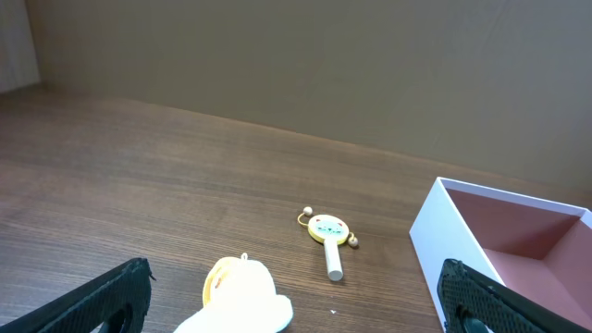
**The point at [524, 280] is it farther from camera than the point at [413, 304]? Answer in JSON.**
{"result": true}

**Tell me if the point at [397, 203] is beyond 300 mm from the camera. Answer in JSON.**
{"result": true}

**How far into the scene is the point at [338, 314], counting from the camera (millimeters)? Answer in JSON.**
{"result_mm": 276}

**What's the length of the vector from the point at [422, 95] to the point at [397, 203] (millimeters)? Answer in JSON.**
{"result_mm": 234}

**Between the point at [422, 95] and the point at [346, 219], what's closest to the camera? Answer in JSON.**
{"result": "point at [346, 219]"}

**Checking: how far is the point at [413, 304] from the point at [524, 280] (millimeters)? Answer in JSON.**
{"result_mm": 172}

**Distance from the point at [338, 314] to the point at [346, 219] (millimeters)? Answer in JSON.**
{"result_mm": 146}

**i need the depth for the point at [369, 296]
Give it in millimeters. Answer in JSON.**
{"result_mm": 301}

